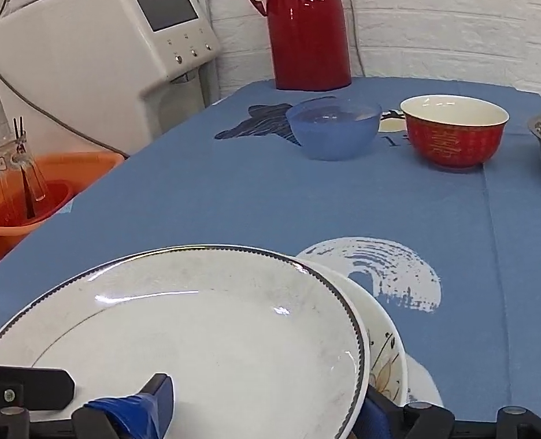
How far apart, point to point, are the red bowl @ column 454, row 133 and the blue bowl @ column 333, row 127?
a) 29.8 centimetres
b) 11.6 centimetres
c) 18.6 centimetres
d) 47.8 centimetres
b
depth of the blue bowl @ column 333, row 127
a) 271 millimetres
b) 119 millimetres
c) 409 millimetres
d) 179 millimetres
c
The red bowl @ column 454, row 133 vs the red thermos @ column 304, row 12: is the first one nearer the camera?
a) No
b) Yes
b
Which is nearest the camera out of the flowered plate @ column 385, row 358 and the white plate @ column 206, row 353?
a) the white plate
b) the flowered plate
b
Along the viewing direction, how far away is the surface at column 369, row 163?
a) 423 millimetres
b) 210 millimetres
a
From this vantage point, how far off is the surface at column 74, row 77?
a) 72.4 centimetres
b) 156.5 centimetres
a
